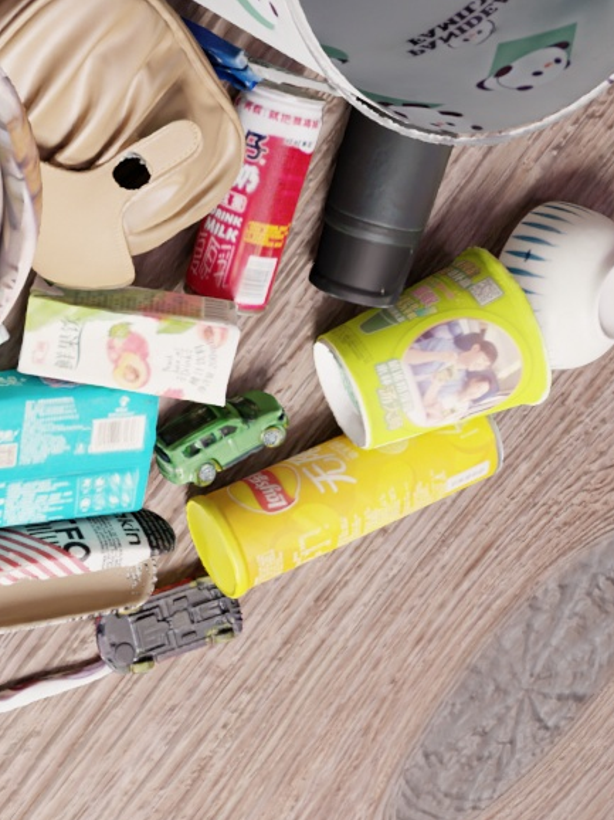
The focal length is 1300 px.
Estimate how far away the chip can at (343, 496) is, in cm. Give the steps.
Edges: (199, 556), (495, 424)
Real size across the line of sight ≈ 22.0 cm
Size in pixels = sqrt((495 - 199)^2 + (556 - 424)^2) = 324 px
Depth = focal length * real size / size in pixels = 1300 * 22.0 / 324 = 88.3 cm
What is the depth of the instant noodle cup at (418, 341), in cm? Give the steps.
Edges: (319, 380), (537, 320)
Real size across the line of sight ≈ 14.8 cm
Size in pixels = sqrt((537 - 319)^2 + (380 - 320)^2) = 226 px
Depth = focal length * real size / size in pixels = 1300 * 14.8 / 226 = 85.1 cm
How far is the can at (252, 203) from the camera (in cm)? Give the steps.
Edges: (286, 92), (222, 299)
Real size across the line of sight ≈ 12.9 cm
Size in pixels = sqrt((286 - 222)^2 + (299 - 92)^2) = 217 px
Depth = focal length * real size / size in pixels = 1300 * 12.9 / 217 = 77.3 cm
